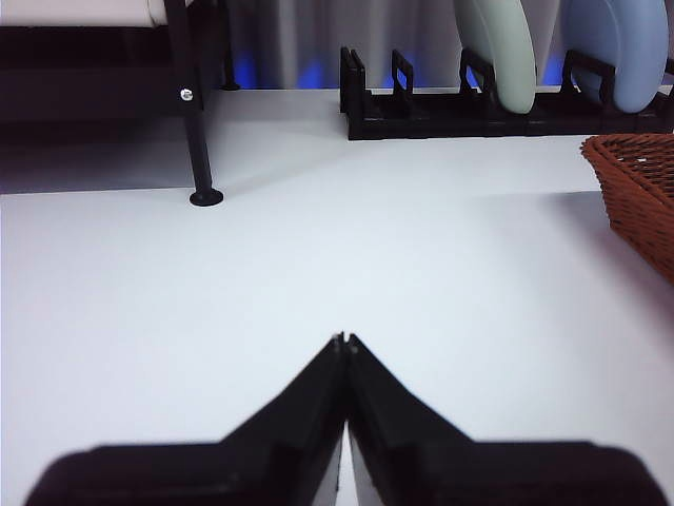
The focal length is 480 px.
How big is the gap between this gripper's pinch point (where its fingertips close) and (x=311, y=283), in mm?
200

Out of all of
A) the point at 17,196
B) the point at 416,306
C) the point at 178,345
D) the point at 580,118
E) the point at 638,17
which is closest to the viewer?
the point at 178,345

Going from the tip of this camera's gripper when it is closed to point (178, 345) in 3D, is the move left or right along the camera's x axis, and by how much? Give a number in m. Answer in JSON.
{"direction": "left", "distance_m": 0.097}

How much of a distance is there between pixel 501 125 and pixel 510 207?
18.2 centimetres

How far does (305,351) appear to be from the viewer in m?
0.28

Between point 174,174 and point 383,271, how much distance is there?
9.82 inches

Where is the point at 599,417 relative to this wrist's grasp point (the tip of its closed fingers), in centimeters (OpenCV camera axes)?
(12.8, 5.6, 10.9)

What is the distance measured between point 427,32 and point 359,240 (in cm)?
47.5

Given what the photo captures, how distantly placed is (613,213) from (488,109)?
226 millimetres

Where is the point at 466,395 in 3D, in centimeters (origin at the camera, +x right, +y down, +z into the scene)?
(6.4, 7.5, 25.3)

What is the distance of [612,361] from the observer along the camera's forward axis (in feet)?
0.90

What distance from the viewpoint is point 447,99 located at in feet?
2.04

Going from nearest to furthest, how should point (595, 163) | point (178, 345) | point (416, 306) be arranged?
point (178, 345)
point (416, 306)
point (595, 163)

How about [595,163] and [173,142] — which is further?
[173,142]

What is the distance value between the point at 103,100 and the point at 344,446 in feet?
0.98

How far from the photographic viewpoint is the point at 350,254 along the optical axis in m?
0.36

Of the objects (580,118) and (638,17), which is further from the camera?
(580,118)

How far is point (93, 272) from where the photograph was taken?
33.6cm

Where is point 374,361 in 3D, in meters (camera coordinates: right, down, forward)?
(0.007, 0.025, 0.111)

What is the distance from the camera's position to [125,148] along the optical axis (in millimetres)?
520

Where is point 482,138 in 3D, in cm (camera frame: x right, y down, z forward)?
(16.3, -13.6, 56.8)

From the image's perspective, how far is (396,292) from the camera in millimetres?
324

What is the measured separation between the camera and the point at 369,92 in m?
0.64

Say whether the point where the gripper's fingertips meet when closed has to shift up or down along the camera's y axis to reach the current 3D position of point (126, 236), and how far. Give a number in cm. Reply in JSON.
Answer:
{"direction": "up", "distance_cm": 4.0}

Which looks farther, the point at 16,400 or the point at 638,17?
the point at 638,17

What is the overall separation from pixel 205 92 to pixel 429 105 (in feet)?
0.99

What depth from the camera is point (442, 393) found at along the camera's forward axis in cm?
25.4
